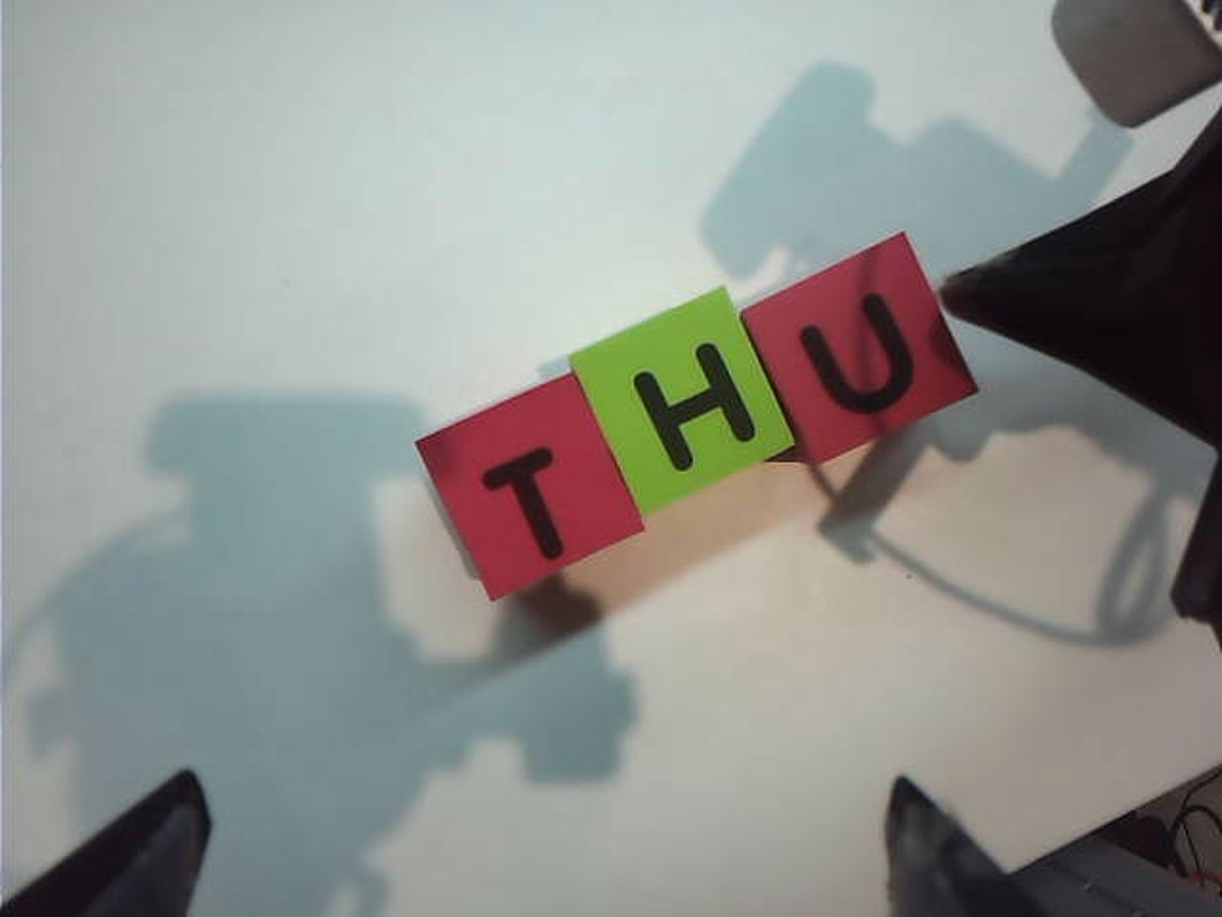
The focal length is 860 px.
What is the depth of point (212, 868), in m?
0.288
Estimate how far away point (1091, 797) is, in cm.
29.8
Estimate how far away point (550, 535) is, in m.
0.247
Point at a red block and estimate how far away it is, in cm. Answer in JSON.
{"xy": [537, 497], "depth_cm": 24.8}
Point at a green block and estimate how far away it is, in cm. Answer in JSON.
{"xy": [684, 363], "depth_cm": 25.2}
